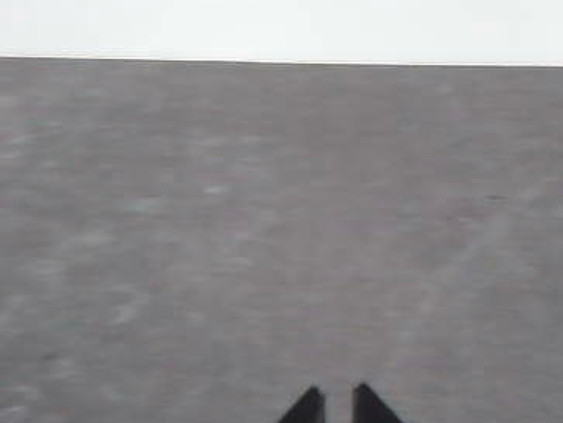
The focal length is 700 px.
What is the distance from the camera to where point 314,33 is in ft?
2.245

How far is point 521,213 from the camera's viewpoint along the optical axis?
0.443 m

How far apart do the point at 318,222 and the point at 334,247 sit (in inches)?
1.20

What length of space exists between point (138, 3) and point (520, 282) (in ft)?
1.534

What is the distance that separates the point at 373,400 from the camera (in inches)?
4.48

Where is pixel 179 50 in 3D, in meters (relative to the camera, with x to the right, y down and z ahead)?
(-0.099, -0.157, 0.701)

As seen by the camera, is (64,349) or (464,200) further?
(464,200)

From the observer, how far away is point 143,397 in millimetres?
304

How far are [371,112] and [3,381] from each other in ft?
1.256

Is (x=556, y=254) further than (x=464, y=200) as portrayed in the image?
No

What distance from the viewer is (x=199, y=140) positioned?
21.43 inches

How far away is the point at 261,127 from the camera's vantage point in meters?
0.567

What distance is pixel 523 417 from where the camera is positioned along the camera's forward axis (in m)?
0.289

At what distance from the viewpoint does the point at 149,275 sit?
38.6cm

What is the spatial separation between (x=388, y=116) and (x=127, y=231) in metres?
0.261

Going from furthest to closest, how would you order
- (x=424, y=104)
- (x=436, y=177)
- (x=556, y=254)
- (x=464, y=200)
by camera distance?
(x=424, y=104) → (x=436, y=177) → (x=464, y=200) → (x=556, y=254)

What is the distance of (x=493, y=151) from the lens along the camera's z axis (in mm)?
527

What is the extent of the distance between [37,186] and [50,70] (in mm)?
244

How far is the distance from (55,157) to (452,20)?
38.7 centimetres

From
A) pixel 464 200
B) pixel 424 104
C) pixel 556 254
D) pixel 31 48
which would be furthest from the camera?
pixel 31 48

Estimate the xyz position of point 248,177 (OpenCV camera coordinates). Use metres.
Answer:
(-0.022, -0.024, 0.490)

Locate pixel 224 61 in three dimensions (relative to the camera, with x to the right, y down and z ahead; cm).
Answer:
(-5.6, -14.9, 70.6)

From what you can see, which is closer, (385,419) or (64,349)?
(385,419)
